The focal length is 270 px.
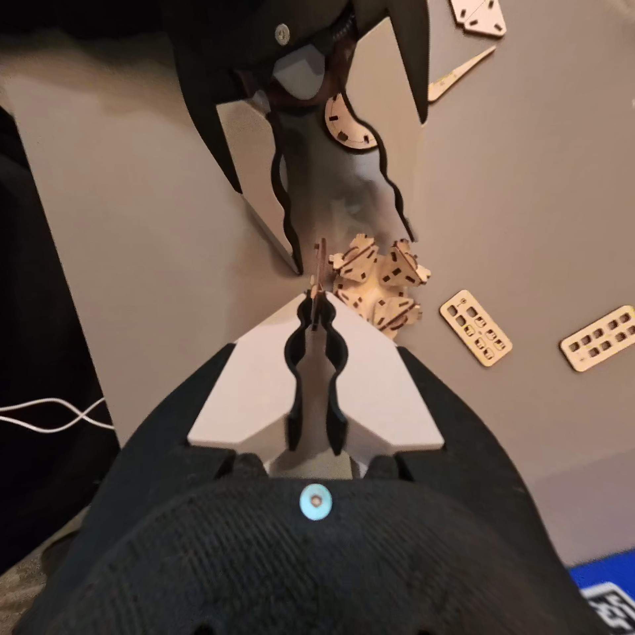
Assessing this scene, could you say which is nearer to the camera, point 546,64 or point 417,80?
point 417,80

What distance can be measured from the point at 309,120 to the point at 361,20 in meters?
0.102

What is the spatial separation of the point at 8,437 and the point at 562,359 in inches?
15.77

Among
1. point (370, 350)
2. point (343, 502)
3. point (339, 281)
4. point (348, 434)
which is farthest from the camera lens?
point (339, 281)

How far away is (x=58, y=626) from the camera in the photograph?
0.038 m

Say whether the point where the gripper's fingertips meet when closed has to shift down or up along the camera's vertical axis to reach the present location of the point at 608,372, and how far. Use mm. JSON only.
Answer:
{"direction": "down", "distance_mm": 53}

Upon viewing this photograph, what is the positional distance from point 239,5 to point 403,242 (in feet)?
0.424

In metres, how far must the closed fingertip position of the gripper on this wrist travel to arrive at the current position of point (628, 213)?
0.229

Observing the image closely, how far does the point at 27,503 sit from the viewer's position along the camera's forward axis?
219 millimetres

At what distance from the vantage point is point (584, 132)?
190mm

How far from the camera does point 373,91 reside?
0.117 m

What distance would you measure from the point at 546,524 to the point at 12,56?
53.2 cm

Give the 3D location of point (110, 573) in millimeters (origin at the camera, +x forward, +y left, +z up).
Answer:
(41, 32, -40)

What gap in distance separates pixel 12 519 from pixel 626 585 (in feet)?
1.467

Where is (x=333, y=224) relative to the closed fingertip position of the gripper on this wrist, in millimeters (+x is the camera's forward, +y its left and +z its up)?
(44, -12, 54)

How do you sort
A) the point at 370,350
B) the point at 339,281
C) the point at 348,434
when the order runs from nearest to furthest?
the point at 348,434 < the point at 370,350 < the point at 339,281

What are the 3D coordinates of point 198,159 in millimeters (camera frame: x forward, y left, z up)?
(201, 90, 119)

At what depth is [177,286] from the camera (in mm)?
201

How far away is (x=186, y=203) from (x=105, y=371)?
0.463 ft

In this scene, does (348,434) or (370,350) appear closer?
(348,434)

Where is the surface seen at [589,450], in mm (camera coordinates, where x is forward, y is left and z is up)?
(188, -192, -94)

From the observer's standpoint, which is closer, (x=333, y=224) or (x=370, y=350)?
(x=370, y=350)

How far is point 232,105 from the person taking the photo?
12.5cm

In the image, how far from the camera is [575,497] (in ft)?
0.617

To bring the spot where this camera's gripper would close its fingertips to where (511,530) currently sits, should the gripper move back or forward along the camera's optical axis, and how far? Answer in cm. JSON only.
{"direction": "back", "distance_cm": 10.3}

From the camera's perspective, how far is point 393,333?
174mm

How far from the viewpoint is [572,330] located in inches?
7.44
